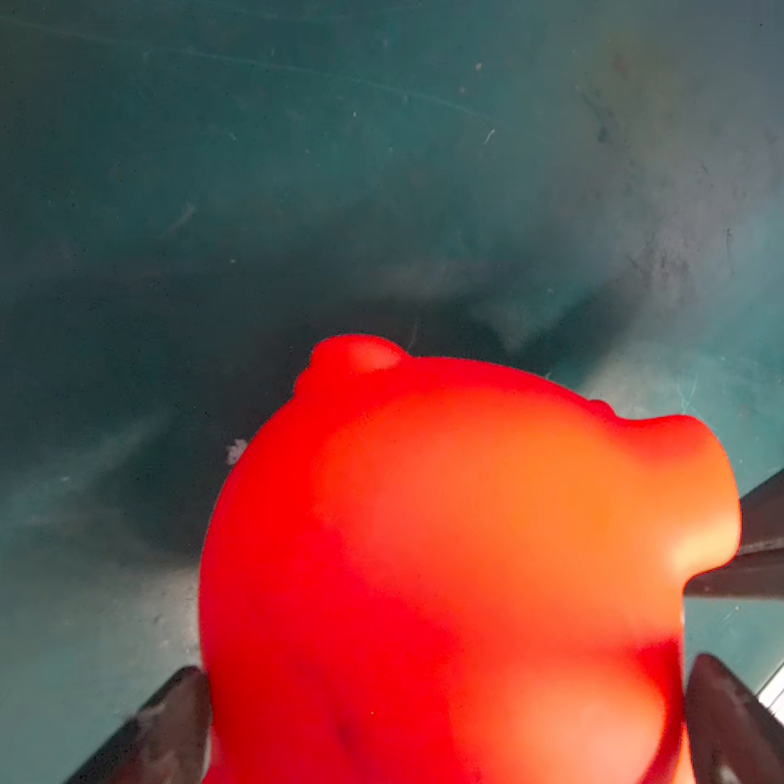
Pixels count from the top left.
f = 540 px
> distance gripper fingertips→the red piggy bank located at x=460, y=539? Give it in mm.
Approx. 21 mm.
